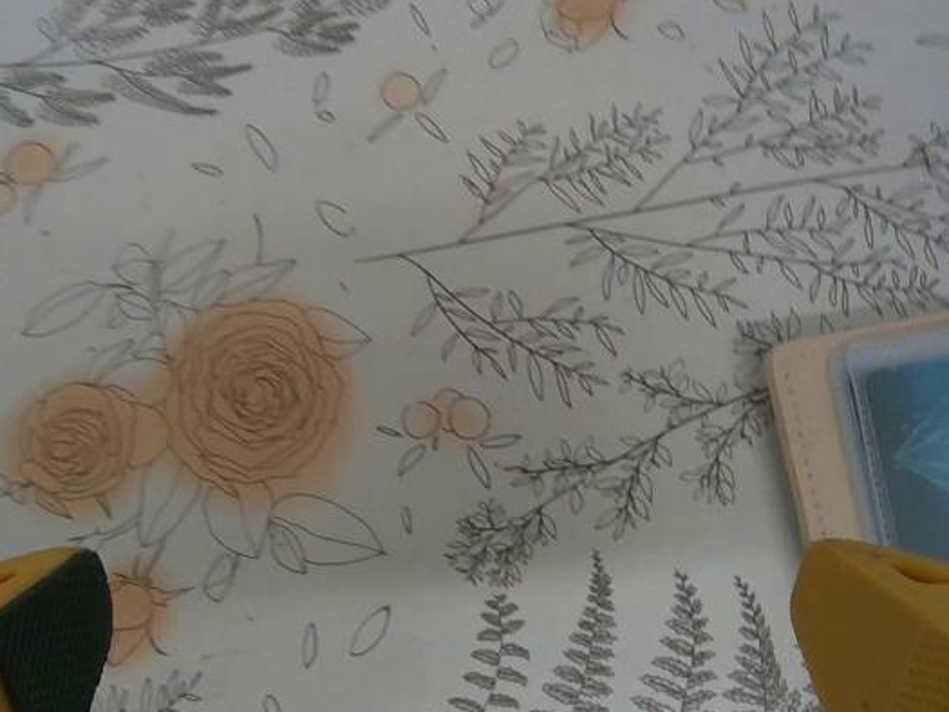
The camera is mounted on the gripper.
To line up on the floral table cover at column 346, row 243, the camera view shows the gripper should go up.
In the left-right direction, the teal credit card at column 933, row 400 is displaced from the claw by 3.9 inches to the right.
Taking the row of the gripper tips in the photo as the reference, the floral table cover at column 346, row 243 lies above it.
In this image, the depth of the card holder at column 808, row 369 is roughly 5.9 inches.
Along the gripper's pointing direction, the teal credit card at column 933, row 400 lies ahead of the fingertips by 2.2 inches.
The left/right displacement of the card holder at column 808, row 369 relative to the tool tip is 3.0 inches to the right.
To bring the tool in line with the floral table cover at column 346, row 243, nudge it left.
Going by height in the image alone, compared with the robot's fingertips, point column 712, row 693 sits lower.
